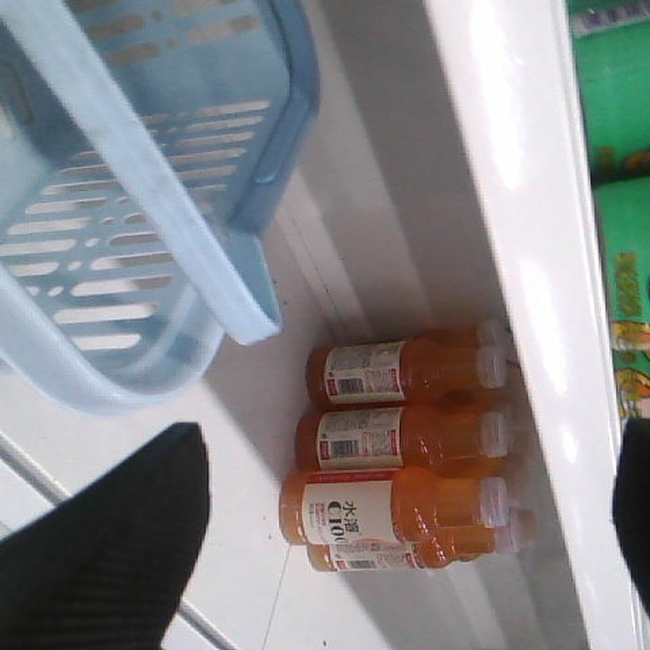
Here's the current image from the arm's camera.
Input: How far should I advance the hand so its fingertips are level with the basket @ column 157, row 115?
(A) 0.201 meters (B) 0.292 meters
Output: B
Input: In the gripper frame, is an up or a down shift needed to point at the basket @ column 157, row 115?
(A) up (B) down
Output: A
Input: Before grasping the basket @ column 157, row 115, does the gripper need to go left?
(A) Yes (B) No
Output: A
